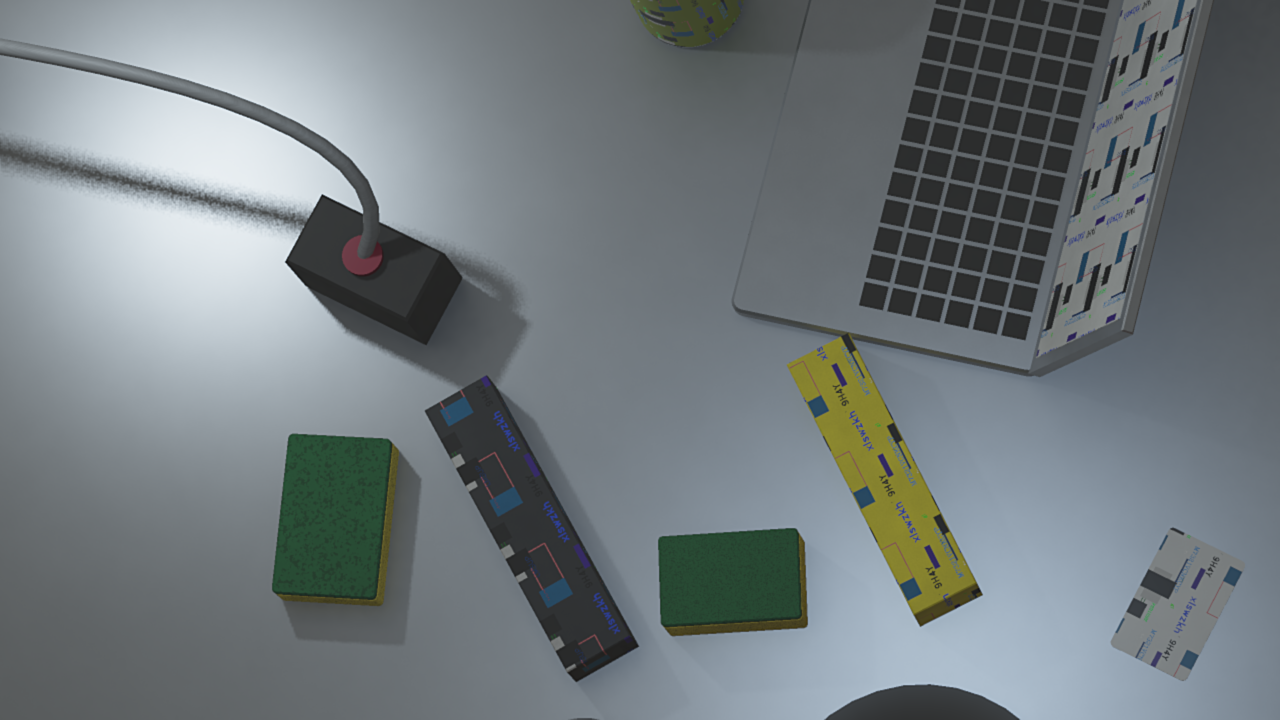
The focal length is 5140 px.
How far away does the box near (x=884, y=480) sit from the point where this was shot? No need to be exact. Write numbers in words. Answer: three hundred twenty-seven centimetres
How far away does the card near (x=1177, y=604) sit from the point where this was shot? No need to be exact. Write numbers in words. Answer: three hundred twenty-six centimetres
How far away does the sponge near (x=732, y=582) sit from the point where this was shot? No need to be exact. Write numbers in words. Answer: three hundred twenty-seven centimetres
How far away does point (x=938, y=197) sit from the point where this was shot? No need to be exact. Write numbers in words. Answer: three hundred thirty-four centimetres
How far away does point (x=871, y=509) sit from the point where this was shot? No need to be exact. Write numbers in words. Answer: three hundred twenty-seven centimetres
How far away does point (x=1028, y=369) sit from the point where this was shot? No need to be exact. Write numbers in words. Answer: three hundred thirty centimetres
